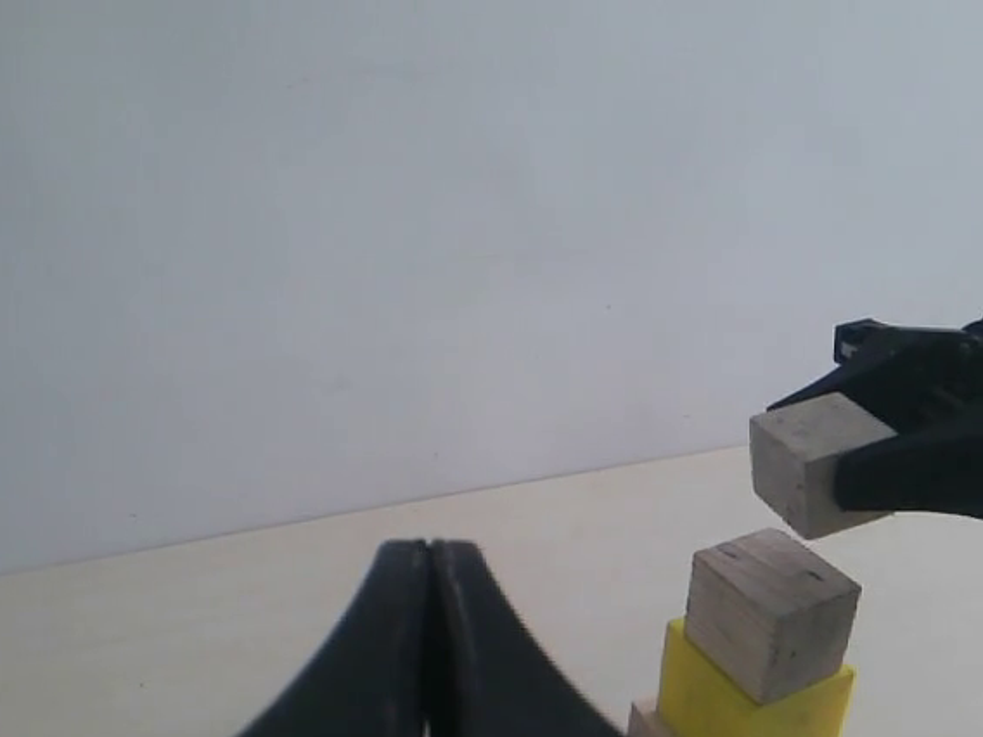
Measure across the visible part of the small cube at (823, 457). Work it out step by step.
Real span ≈ 4.7 cm
Edge pixels: (807, 402), (844, 528)
Span in the image = √((844 − 807)² + (528 − 402)²) = 131 px
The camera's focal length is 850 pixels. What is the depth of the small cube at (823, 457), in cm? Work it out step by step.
Distance = focal length × real span ÷ span in the image = 850 × 4.7 ÷ 131 = 30.5 cm
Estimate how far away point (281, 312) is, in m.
0.632
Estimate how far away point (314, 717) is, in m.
0.074
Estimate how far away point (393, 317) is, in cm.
66.1
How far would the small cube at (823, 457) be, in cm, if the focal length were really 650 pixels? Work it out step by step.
Distance = focal length × real span ÷ span in the image = 650 × 4.7 ÷ 131 = 23.3 cm
